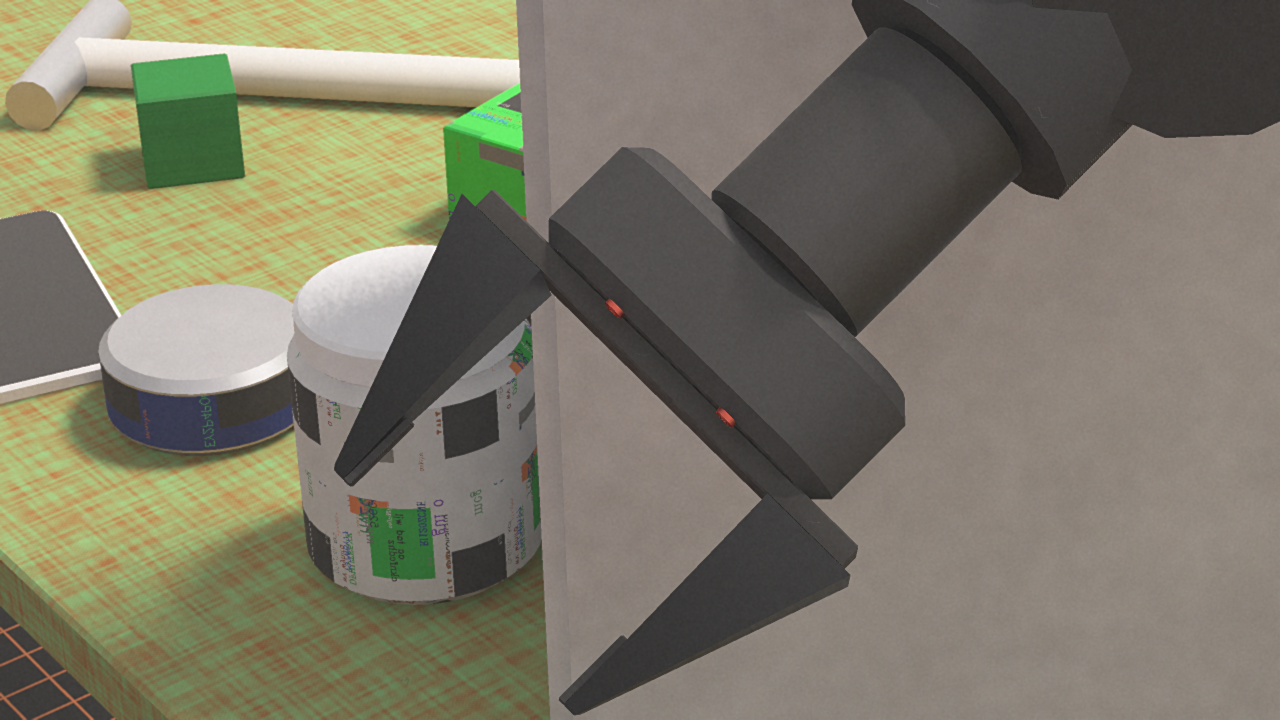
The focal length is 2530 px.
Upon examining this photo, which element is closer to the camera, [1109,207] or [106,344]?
[1109,207]

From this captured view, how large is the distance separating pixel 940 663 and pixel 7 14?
2.647 feet

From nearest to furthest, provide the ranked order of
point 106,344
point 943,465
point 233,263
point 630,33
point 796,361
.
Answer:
point 796,361, point 630,33, point 943,465, point 106,344, point 233,263

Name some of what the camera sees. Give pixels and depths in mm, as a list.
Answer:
- cube [188, 120]: 1188 mm
- hammer [253, 70]: 1273 mm

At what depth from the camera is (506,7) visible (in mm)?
1386

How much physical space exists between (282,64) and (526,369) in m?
0.437

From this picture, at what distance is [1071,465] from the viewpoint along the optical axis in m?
0.736

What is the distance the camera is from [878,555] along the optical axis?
0.759 m

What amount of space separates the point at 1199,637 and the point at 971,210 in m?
0.257

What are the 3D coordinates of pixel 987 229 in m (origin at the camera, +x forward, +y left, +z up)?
(0.700, -0.096, 0.036)

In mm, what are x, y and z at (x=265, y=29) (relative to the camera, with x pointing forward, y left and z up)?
(1366, 202, 179)

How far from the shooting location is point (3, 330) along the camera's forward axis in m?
1.071

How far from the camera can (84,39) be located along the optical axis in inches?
50.96

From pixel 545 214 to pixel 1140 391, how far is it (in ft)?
0.580

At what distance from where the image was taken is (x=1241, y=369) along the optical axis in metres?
0.714

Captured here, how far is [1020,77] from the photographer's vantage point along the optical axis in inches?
21.03

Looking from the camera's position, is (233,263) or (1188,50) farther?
(233,263)

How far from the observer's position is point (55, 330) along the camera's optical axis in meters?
1.070
